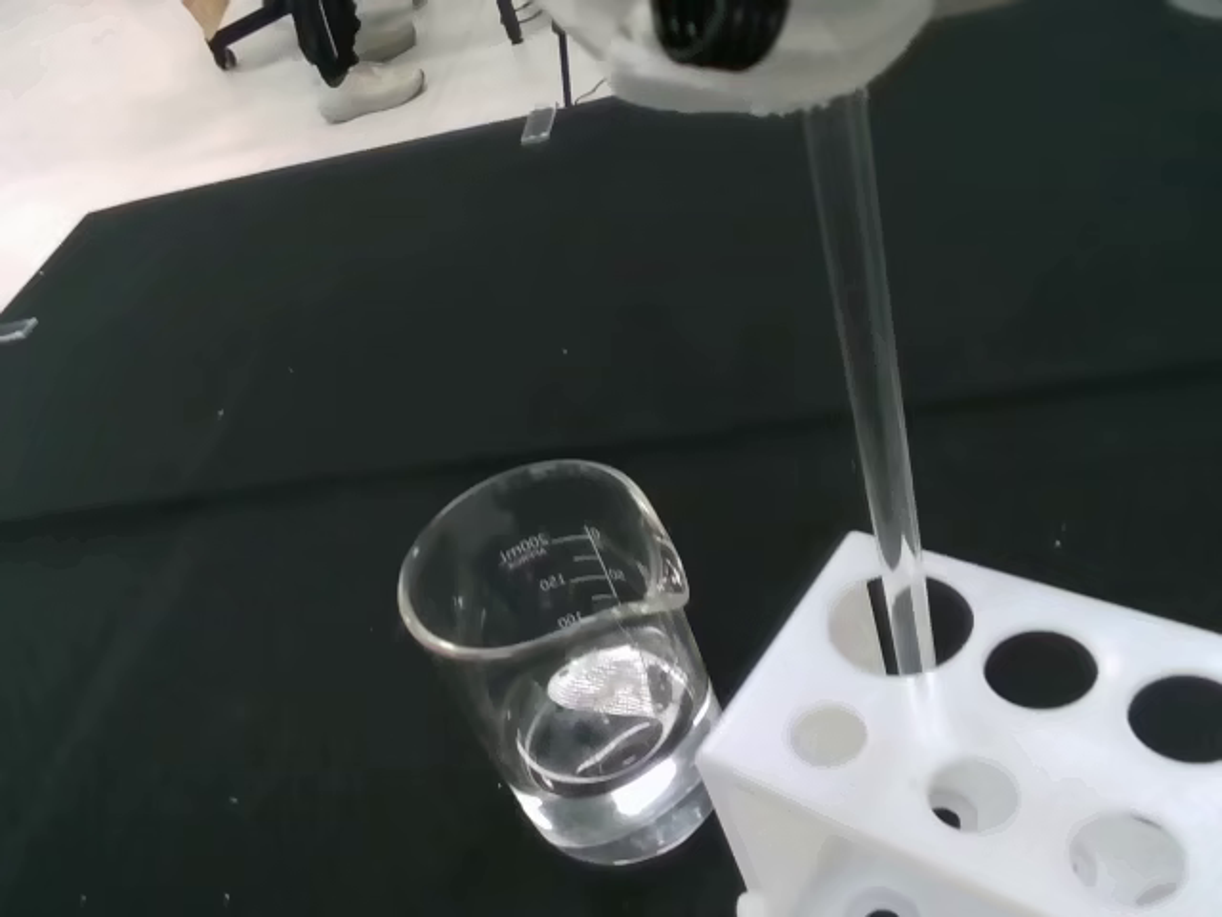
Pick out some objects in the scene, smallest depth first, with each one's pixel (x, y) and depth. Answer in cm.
white test tube rack: [839, 786]; 23.0 cm
glass beaker: [550, 597]; 34.3 cm

